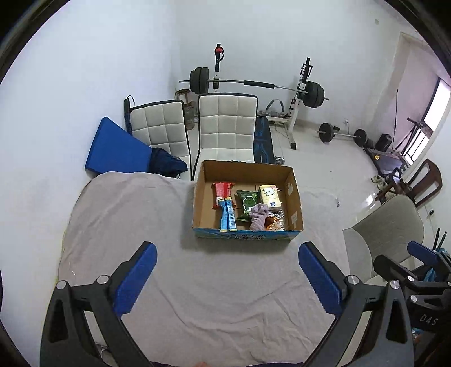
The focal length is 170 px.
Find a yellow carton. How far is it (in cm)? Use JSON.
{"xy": [269, 195], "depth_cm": 59.8}
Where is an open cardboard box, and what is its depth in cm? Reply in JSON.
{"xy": [197, 206], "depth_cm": 55.0}
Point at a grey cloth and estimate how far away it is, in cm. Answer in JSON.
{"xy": [127, 214], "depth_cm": 57.9}
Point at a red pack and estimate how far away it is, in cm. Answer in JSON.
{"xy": [223, 192], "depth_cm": 62.0}
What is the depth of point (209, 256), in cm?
52.2
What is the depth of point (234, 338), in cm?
37.3
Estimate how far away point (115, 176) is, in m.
0.658
